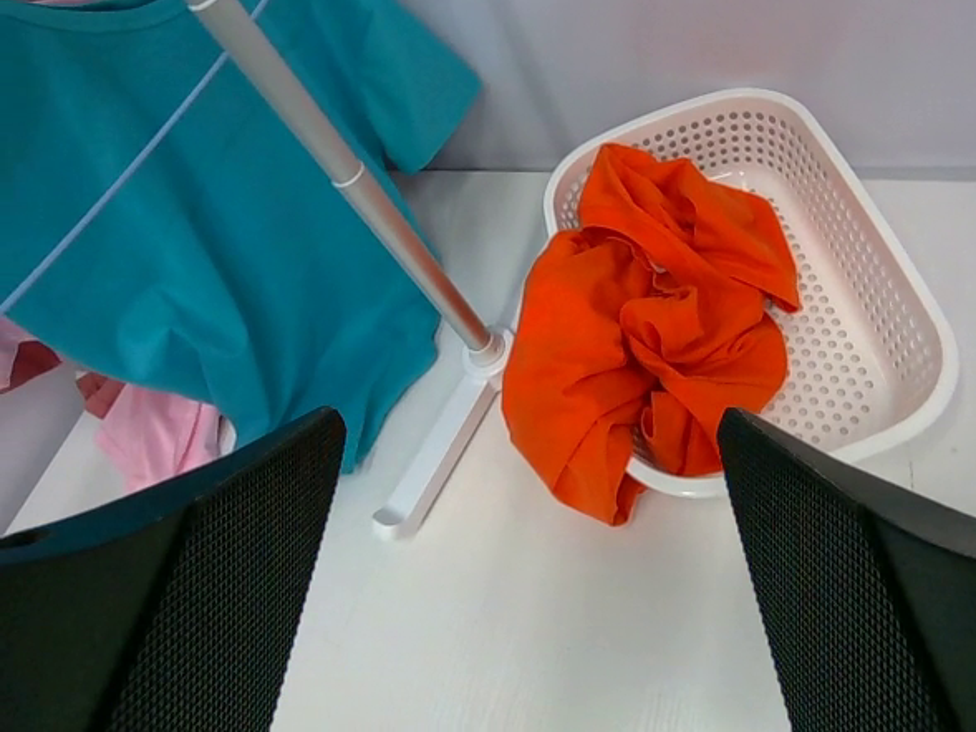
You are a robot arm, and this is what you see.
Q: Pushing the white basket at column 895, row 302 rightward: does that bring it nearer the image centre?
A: no
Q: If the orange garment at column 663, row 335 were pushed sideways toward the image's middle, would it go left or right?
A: left
